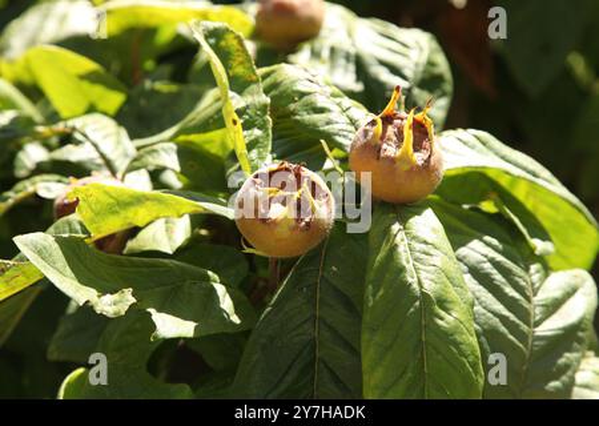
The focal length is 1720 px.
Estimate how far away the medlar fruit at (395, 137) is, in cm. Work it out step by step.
Endpoints: (396, 85), (396, 203)
Actual span ~ 4.2 cm
Apparent span = 203 - 85 = 118 px
Distance from the camera = focal length * actual span / apparent span = 1720 * 4.2 / 118 = 61.2 cm
